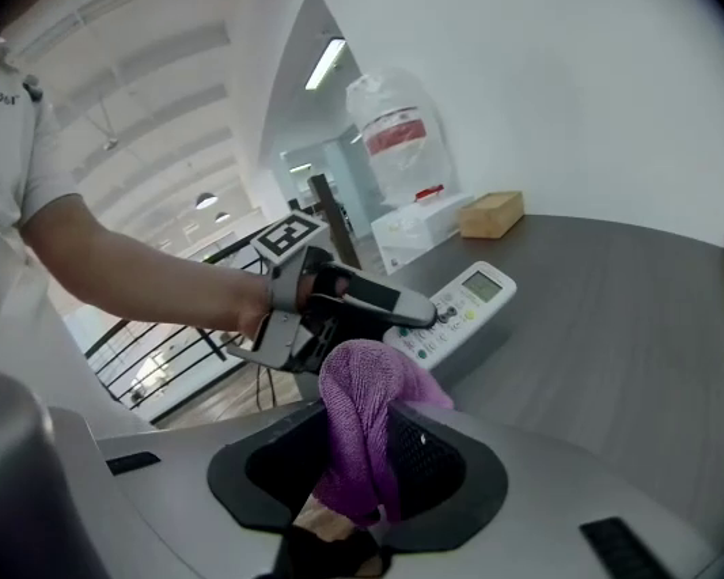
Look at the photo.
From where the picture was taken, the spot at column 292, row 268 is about 16.5 cm away.
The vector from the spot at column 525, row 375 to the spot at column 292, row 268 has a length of 25.3 cm.
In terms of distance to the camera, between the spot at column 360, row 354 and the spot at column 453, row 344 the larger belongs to the spot at column 453, row 344.
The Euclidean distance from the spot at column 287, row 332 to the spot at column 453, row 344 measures 13.2 cm.
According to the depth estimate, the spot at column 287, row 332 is 16.2 cm from the camera.
